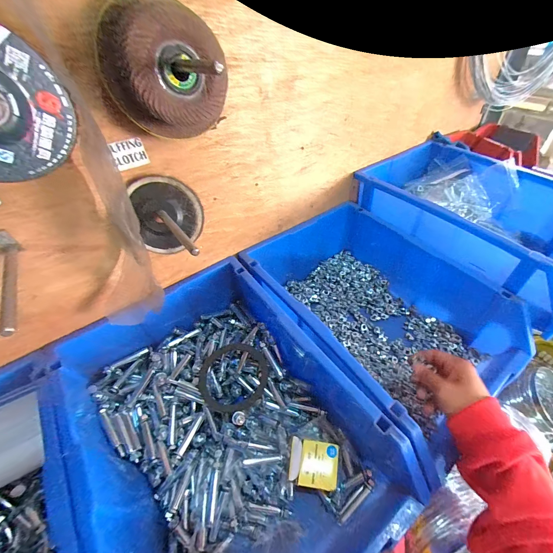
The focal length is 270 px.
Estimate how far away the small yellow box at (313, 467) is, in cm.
37.9
